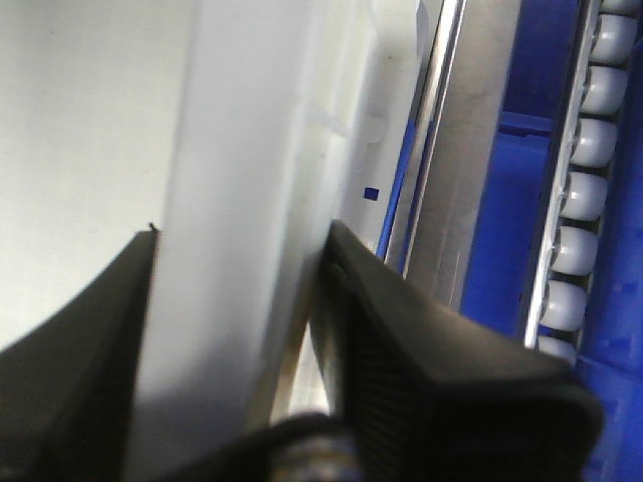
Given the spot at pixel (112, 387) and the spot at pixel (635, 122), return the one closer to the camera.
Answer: Looks like the spot at pixel (112, 387).
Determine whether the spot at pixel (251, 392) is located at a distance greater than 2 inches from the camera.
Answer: Yes
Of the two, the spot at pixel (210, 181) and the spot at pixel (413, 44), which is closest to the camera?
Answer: It's the spot at pixel (210, 181).
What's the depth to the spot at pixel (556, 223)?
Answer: It's roughly 11.9 inches from the lens.
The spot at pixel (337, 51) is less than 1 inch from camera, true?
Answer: No
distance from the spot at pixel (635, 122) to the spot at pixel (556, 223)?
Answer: Approximately 2.8 inches.
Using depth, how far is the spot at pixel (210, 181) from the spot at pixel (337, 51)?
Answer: roughly 1.3 inches
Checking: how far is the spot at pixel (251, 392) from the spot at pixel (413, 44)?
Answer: Approximately 8.3 inches.
